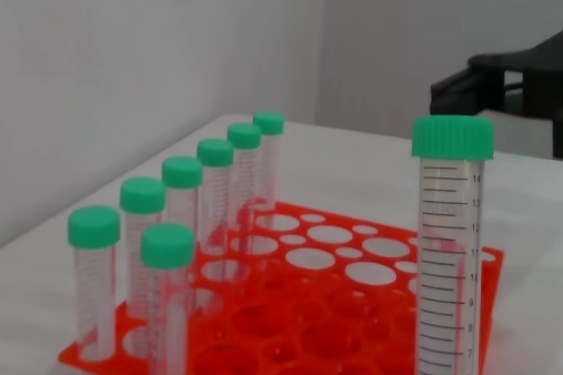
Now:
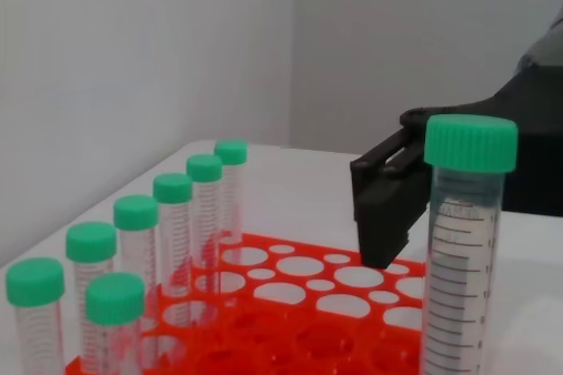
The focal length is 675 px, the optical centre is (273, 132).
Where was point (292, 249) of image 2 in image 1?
[323, 218]
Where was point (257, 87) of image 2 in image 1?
[287, 65]
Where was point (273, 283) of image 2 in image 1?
[304, 248]
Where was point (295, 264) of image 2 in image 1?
[326, 232]
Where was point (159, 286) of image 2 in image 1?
[198, 244]
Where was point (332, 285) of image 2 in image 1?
[360, 253]
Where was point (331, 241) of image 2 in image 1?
[360, 213]
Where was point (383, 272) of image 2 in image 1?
[409, 244]
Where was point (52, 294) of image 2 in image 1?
[110, 239]
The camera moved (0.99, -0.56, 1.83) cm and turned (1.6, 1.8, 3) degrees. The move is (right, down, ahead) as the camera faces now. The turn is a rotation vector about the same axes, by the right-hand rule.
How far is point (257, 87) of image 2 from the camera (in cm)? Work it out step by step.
Same point in image 1: (287, 65)
Lens distortion: small
With the camera's turn undone = (287, 65) rotated by (-1.6, -1.8, -3) degrees = (263, 84)
Shift in x = 263 − 257 = 6 px, too small to triangulate
Depth ≈ 102.1 cm
